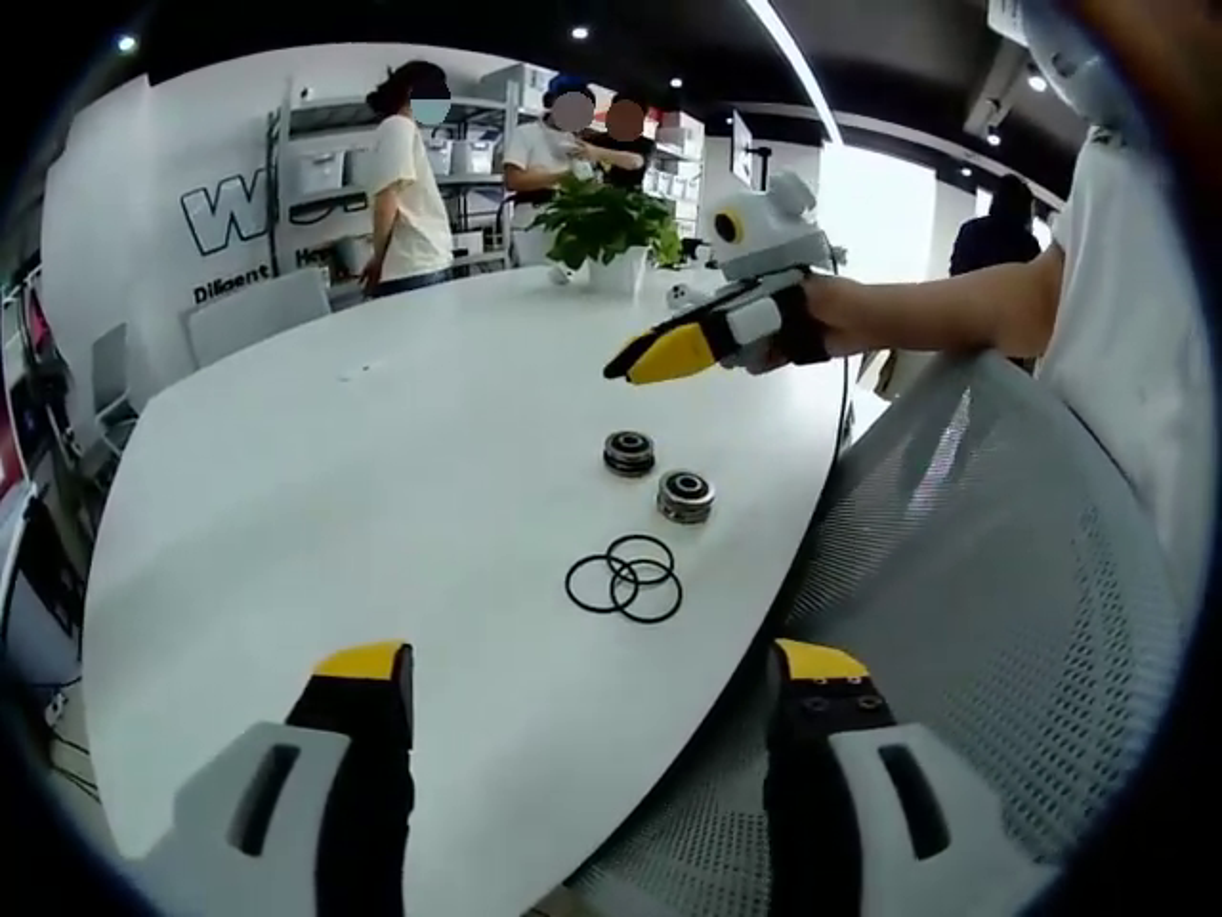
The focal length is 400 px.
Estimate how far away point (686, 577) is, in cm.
24.3
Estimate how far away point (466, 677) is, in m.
0.180
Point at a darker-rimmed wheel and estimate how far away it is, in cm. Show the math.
Pixel: (629, 453)
Edges: (604, 453), (653, 453)
Apparent size = 653 - 604 = 49 px
Actual size ~ 4.0 cm
Depth = focal length * actual size / apparent size = 400 * 4.0 / 49 = 32.7 cm
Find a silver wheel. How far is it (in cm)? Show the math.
Pixel: (686, 493)
Edges: (659, 489), (710, 504)
Apparent size = sqrt((710 - 659)**2 + (504 - 489)**2) = 53 px
Actual size ~ 3.8 cm
Depth = focal length * actual size / apparent size = 400 * 3.8 / 53 = 28.7 cm
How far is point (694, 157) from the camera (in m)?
3.643
